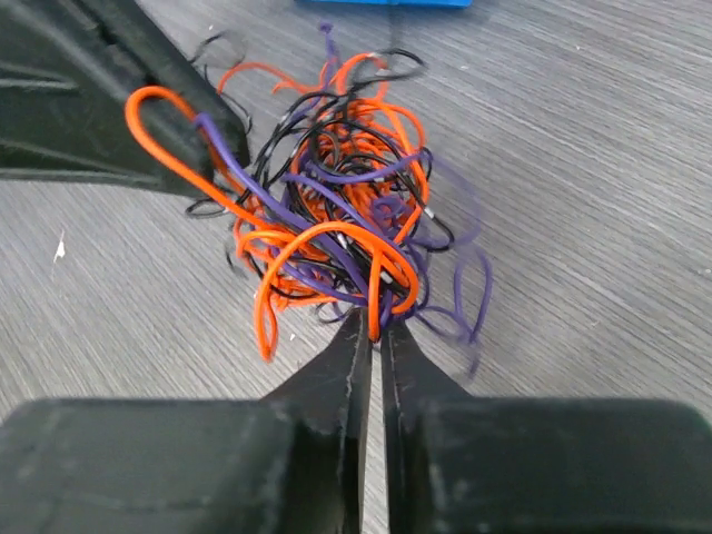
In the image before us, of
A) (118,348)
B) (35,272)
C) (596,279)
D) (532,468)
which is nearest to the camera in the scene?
(532,468)

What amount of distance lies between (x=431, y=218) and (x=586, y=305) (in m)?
0.08

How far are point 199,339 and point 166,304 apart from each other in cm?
3.5

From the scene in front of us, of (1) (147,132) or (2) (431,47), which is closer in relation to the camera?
(1) (147,132)

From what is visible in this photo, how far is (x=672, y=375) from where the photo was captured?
0.596 feet

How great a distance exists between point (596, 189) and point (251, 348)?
18.9cm

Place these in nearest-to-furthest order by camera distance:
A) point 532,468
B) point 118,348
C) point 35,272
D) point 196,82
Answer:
1. point 532,468
2. point 196,82
3. point 118,348
4. point 35,272

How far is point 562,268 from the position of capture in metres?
0.21

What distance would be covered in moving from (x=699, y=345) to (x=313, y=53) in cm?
26.3

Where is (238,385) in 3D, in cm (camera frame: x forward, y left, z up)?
(25.6, 6.1, -6.2)

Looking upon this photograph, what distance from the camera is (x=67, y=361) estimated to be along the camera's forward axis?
308 millimetres

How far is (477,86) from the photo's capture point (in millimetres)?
253

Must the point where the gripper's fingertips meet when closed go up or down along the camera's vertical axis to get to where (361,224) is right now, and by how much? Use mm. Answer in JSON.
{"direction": "up", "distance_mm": 28}

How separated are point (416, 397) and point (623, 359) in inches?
5.83

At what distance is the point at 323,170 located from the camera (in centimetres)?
13.7

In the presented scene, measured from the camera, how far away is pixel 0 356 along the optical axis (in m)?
0.33

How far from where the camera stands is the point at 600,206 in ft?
0.69

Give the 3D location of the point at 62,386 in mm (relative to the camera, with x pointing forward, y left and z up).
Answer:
(303, 179, -73)

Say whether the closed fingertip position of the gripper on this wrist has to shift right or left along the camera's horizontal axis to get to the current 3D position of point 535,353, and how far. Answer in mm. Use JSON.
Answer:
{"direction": "right", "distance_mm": 72}

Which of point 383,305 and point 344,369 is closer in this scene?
point 344,369

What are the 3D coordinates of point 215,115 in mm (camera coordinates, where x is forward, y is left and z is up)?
(117, 33, 36)

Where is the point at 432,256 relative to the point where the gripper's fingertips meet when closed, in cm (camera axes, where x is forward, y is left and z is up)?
(8.6, -3.2, 2.3)

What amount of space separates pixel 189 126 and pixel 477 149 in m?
0.17

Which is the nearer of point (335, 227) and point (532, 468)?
point (532, 468)

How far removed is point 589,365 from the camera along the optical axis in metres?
0.20

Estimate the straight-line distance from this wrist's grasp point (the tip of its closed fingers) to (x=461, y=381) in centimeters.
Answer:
8.3

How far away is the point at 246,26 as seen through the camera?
0.34m
